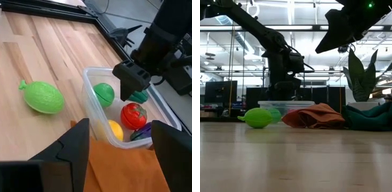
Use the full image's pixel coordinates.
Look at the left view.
**How far ahead of your fingertips is the tupperware at (93, 72), counting only the way the gripper faces?**
239 millimeters

**In which direction and by how much should the end effector translate sideways to align with the tupperware at (93, 72)?**
left: 30 millimeters

**What's the remaining forward stroke to the orange cloth at (119, 165)?**
95 millimeters

**From the jaws, how far left or right is the orange cloth at (119, 165)?**
right: 13 millimeters

